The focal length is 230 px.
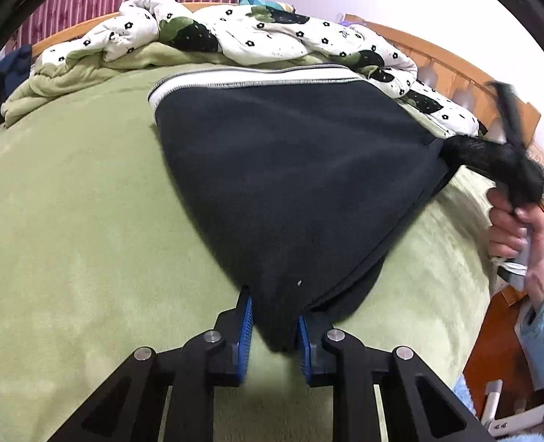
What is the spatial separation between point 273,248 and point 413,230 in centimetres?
15.5

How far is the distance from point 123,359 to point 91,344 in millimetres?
23

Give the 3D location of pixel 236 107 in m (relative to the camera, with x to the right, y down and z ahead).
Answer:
(-0.029, -0.097, 0.175)

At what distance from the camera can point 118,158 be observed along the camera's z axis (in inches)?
7.55

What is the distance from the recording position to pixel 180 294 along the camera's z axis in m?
0.116

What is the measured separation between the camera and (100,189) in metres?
0.159

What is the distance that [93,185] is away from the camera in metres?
0.160

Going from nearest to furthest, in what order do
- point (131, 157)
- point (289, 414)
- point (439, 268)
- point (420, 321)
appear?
point (289, 414), point (420, 321), point (439, 268), point (131, 157)

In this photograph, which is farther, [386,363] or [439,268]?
[439,268]

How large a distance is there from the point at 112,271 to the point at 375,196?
0.591 feet

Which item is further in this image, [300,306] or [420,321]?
[420,321]

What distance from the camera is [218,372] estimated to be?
0.060 m

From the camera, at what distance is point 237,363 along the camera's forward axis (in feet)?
0.211

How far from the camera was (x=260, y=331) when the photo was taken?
10.9cm

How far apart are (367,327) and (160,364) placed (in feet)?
0.383

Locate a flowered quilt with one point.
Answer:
(246, 32)

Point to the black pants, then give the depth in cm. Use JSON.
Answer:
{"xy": [294, 184], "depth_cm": 14.2}

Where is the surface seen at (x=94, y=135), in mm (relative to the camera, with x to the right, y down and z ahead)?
(-236, -120, 222)

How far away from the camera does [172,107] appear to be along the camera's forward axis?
0.176m
